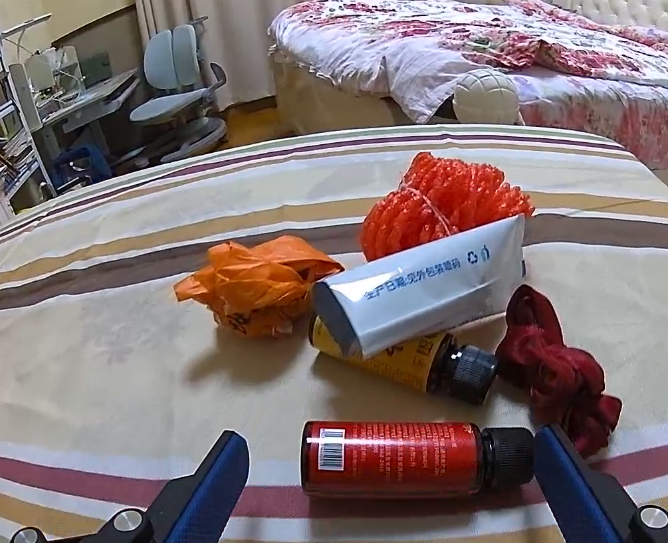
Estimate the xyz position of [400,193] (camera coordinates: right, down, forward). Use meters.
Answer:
(0.027, -0.034, 0.169)

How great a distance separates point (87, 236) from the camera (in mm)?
301

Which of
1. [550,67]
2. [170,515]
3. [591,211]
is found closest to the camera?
[170,515]

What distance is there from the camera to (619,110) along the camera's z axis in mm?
583

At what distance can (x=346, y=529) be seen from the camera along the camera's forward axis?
0.11 metres

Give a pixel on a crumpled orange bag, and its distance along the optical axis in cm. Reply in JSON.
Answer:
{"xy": [258, 287], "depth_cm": 15.4}

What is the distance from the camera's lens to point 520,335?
0.14 meters

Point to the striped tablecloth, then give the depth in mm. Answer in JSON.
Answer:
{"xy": [118, 387], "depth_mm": 171}

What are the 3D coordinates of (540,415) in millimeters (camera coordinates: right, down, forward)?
(72, 49, 123)

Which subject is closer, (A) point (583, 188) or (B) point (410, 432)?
(B) point (410, 432)

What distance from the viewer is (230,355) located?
17.4 cm

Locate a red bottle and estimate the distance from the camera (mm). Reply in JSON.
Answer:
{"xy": [404, 458], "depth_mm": 105}

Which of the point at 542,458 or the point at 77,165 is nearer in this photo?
the point at 542,458

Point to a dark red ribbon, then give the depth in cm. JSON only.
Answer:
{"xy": [557, 373], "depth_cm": 11.4}

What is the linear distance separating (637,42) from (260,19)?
216.9 centimetres

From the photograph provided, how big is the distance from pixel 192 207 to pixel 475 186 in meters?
0.21

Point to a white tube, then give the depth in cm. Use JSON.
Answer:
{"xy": [424, 294], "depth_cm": 12.6}

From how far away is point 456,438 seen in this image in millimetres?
107

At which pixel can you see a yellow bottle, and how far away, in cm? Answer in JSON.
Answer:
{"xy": [404, 367], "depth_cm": 13.6}

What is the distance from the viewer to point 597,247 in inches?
7.66

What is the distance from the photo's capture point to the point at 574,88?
0.55 metres

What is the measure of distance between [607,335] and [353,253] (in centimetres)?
13.3

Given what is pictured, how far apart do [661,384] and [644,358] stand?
0.01m
